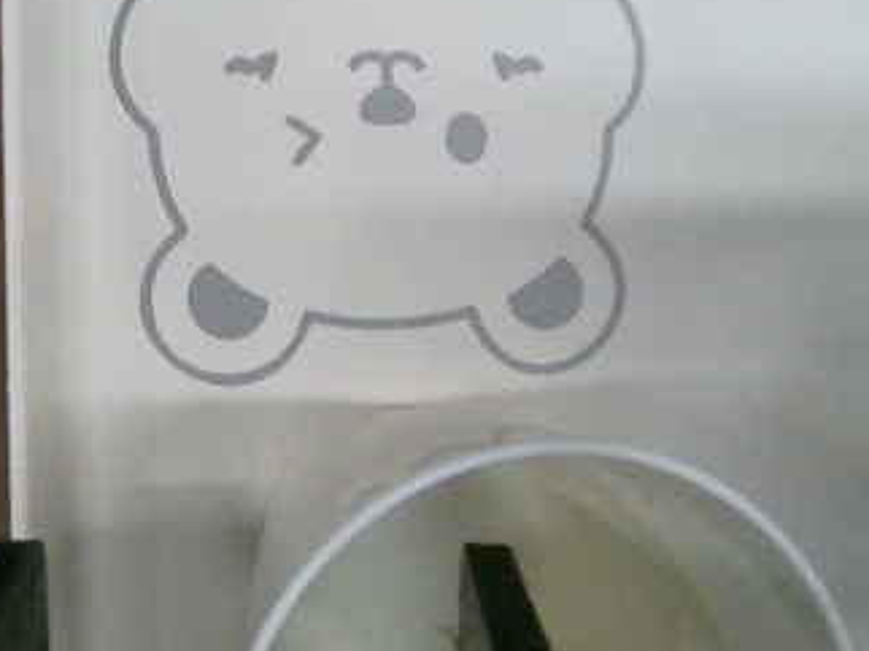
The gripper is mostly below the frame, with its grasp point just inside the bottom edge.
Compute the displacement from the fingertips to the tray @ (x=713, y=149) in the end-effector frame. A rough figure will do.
The move is 9 centimetres right, 7 centimetres up and 5 centimetres forward.
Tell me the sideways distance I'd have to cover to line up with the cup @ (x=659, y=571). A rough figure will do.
7 centimetres right to line up with the cup @ (x=659, y=571).
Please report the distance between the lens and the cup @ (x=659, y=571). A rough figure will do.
Looks like 19 centimetres.
